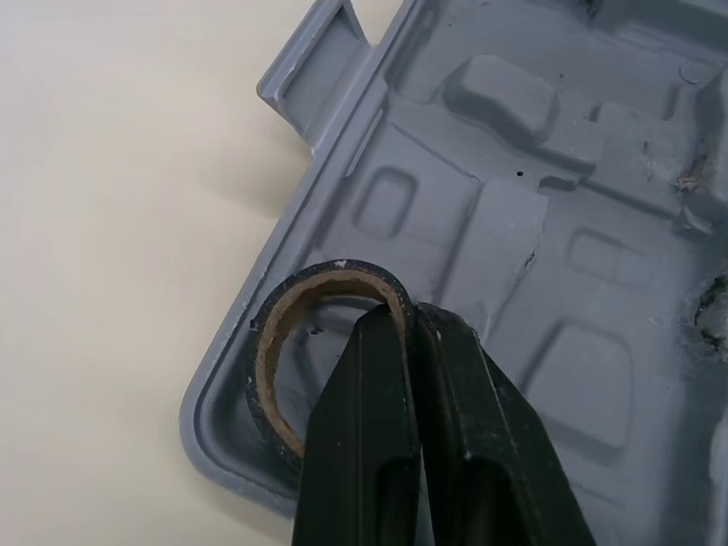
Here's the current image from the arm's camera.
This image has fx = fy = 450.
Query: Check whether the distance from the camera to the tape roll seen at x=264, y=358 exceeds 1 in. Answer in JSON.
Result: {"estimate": true}
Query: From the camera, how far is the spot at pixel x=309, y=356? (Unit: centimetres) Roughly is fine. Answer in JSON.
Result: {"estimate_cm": 11}
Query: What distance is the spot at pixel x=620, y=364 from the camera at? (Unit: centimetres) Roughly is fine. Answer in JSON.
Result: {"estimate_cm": 11}
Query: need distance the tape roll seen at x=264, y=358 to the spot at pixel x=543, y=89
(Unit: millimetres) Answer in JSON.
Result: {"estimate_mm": 109}
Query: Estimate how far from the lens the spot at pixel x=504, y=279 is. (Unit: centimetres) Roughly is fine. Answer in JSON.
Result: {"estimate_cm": 11}
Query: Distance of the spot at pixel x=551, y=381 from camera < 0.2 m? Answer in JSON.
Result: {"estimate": true}
